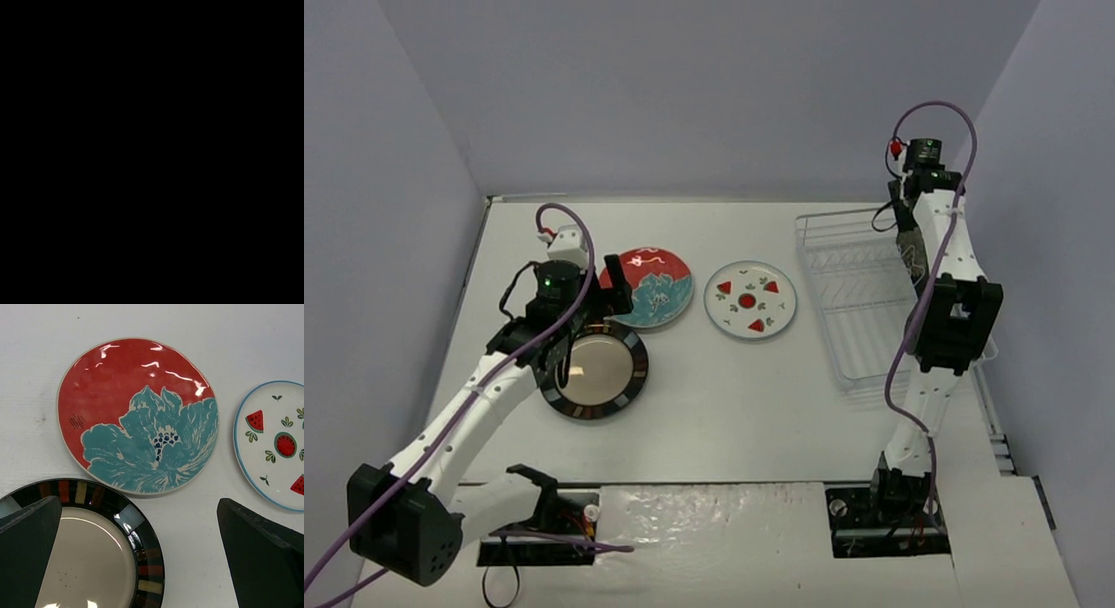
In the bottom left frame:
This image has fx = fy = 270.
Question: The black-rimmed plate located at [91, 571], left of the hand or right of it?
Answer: Left

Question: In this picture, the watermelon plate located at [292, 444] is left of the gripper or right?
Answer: Right

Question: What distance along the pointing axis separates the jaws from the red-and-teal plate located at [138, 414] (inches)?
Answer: Roughly 8.1 inches

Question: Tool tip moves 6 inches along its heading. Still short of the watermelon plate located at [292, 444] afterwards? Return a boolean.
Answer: True

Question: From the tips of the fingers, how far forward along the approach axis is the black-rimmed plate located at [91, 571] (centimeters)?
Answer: Roughly 2.5 centimeters

